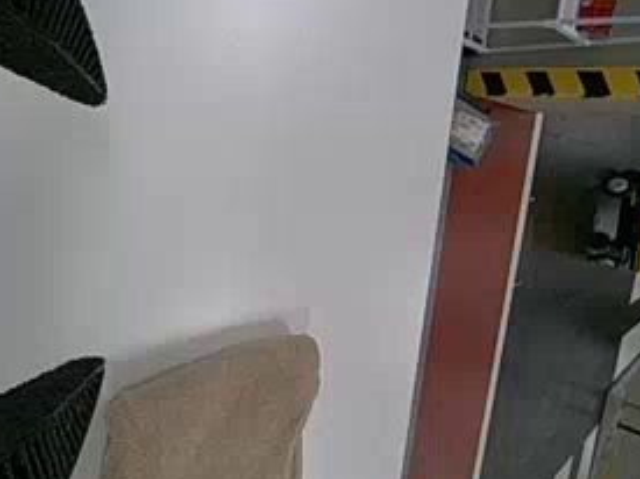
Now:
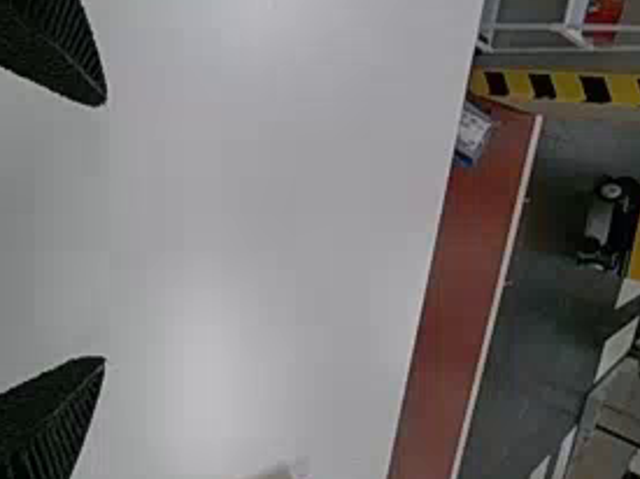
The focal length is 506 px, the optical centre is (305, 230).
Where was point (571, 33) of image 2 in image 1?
[565, 29]
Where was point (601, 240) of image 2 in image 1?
[610, 235]
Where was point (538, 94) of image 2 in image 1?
[536, 91]
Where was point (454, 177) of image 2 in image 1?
[456, 179]
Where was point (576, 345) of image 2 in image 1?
[593, 343]
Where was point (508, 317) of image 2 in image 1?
[520, 318]
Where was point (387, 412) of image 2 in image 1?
[395, 425]
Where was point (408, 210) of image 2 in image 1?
[403, 215]
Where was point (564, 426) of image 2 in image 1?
[585, 426]
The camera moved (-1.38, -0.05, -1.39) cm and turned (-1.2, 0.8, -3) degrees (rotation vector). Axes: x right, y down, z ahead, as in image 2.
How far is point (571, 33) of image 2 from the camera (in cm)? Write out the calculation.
In image 1: (565, 29)
Lens distortion: small
With the camera's turn undone = (565, 29) rotated by (1.2, -0.8, 3) degrees = (569, 32)
Disparity in x = 569 - 571 = -2 px, too small to triangulate
Depth ≈ 160.8 cm
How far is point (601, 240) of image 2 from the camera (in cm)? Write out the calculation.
In image 1: (610, 235)
Lens distortion: small
With the camera's turn undone = (610, 235) rotated by (1.2, -0.8, 3) degrees = (600, 240)
Disparity in x = 600 - 601 = -1 px, too small to triangulate
Depth ≈ 412.0 cm
